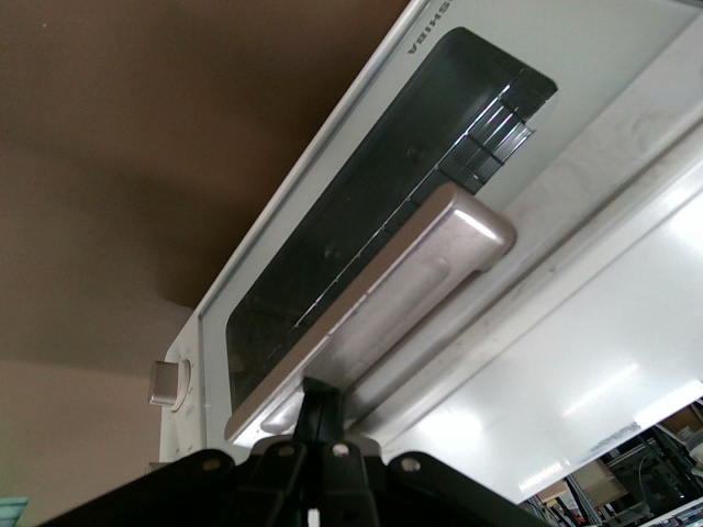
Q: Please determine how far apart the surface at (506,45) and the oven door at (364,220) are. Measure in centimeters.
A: 14.1cm.
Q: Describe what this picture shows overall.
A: A tilted close-up shows the front of a white oven with a dark glass window, a wire rack inside and a metallic bar handle. A black gripper reaches in from the bottom edge toward the handle. There is a brownish surface on the left, and a glossy white surface and some clutter on the right.
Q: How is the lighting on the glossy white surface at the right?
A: Bright, with glare and reflections
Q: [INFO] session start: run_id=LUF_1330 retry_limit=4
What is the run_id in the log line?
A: LUF_1330
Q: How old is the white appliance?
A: Can't tell from the photo.
